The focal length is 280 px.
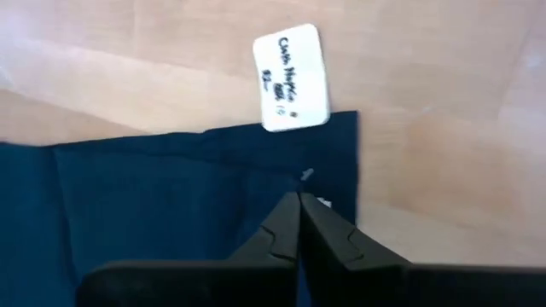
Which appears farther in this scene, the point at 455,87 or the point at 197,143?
the point at 197,143

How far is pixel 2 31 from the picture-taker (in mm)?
225

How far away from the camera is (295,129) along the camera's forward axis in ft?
0.47

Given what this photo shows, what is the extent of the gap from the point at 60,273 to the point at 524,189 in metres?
0.34

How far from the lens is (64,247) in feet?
0.79

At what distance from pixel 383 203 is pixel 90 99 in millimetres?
207

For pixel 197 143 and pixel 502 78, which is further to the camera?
pixel 197 143

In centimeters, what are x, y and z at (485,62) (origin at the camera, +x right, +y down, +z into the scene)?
(8.4, -3.7, 11.0)

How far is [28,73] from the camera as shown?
0.22 meters

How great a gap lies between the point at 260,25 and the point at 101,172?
16.1 cm

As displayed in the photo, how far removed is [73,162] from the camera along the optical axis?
0.715 ft

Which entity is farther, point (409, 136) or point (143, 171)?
point (143, 171)

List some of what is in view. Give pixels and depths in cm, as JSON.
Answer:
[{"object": "cloth", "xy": [275, 186], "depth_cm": 15.5}]

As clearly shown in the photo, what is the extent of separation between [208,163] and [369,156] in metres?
0.09

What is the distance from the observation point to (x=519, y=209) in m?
0.11

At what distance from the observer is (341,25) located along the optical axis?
0.13 meters

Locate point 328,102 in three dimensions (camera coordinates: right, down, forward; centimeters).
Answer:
(2.7, -2.6, 13.5)

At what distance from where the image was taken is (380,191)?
0.13 metres
